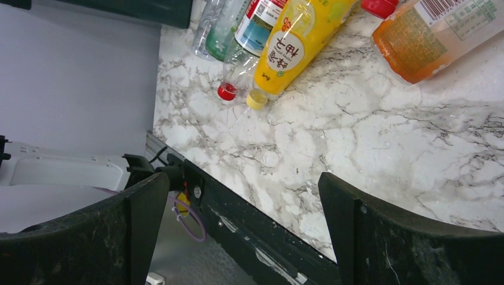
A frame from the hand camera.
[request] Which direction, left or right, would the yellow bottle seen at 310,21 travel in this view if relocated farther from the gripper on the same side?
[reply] Right
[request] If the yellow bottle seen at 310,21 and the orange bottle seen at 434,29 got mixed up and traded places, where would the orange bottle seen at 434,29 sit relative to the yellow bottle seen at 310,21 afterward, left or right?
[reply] Left
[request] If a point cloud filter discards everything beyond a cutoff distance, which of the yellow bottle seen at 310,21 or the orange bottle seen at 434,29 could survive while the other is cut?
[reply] The orange bottle
